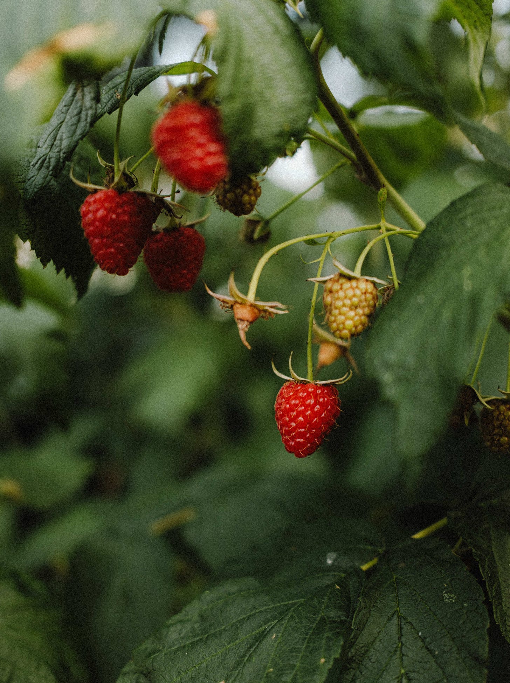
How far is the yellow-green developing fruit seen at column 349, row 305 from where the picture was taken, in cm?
Close to 17.0 centimetres.
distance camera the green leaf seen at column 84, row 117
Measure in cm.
I'd estimate 15.9 centimetres.
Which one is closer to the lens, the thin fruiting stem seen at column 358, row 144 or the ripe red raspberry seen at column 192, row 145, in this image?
The ripe red raspberry.
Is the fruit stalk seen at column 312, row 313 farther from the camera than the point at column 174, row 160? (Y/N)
Y
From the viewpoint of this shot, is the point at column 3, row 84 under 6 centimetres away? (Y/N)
N
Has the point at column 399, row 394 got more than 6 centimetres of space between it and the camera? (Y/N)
Y
